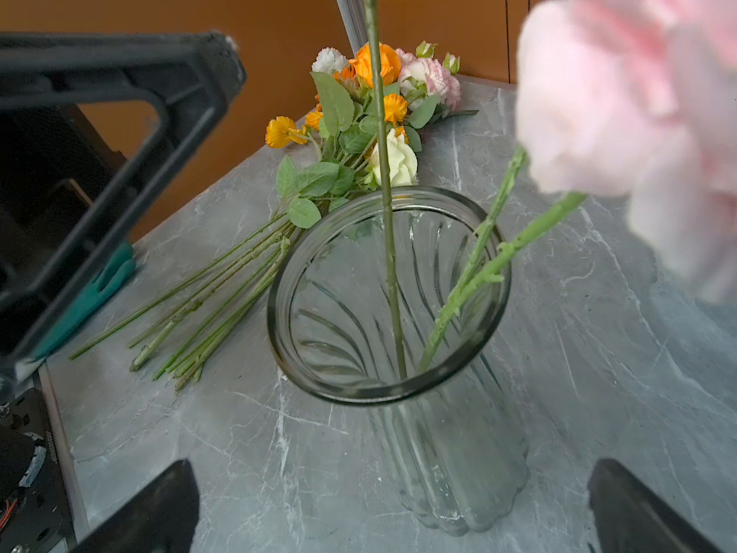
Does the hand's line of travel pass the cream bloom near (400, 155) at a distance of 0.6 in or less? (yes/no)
no
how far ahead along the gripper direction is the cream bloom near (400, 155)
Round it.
approximately 43 cm
